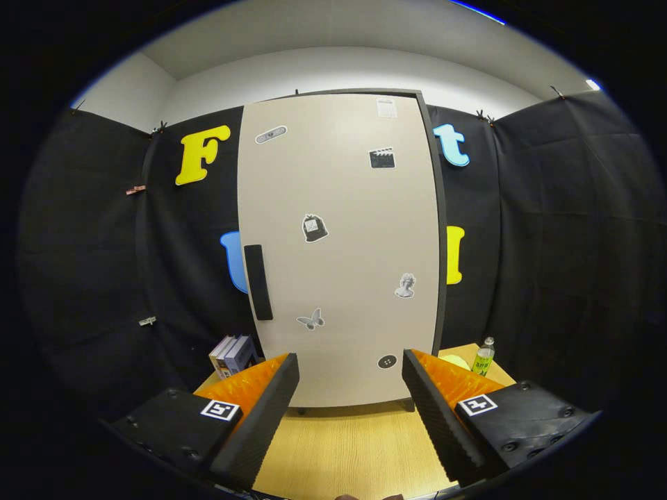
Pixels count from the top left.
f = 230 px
Q1. From this vantage point, how far off is the dark vertical handle @ (x=258, y=282)? Use a full sentence.
A1. The distance between the lens and the dark vertical handle @ (x=258, y=282) is 39.3 cm.

Q2. Camera-to-shoe cabinet @ (x=342, y=243) range? Use a full sentence.
A2. In camera coordinates, the shoe cabinet @ (x=342, y=243) has a depth of 39.4 cm.

Q3. What is the distance between the camera and the spot at (x=407, y=159)? Use a full sentence.
A3. The distance between the camera and the spot at (x=407, y=159) comes out to 36.9 cm.

Q4. Let me know the depth of the spot at (x=425, y=187). Use a full sentence.
A4. The range from the camera to the spot at (x=425, y=187) is 37.1 cm.

Q5. How far off is the spot at (x=418, y=226) from whoever took this picture? Use a full sentence.
A5. The distance between the camera and the spot at (x=418, y=226) comes out to 38.1 cm.

